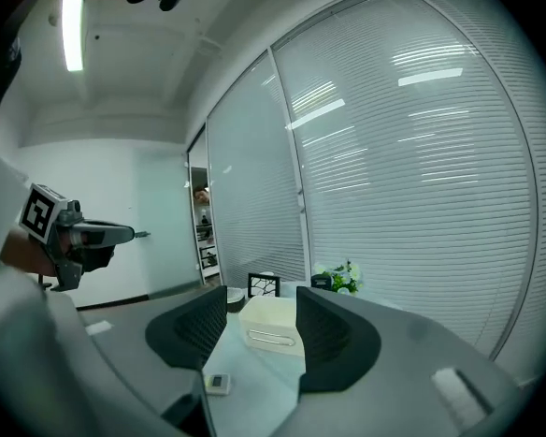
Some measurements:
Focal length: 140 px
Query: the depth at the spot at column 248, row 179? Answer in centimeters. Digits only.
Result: 100.9
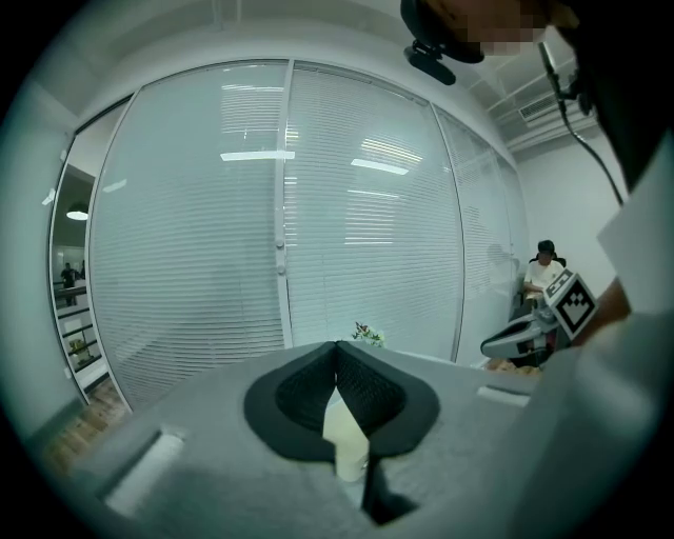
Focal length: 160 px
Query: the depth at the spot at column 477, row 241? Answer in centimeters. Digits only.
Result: 97.8
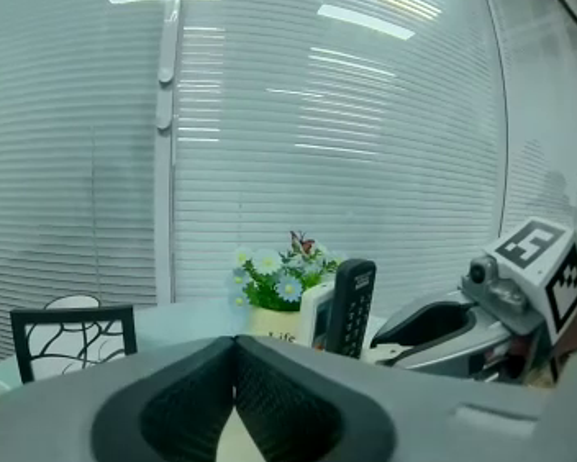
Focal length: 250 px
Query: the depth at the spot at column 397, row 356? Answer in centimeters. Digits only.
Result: 18.3
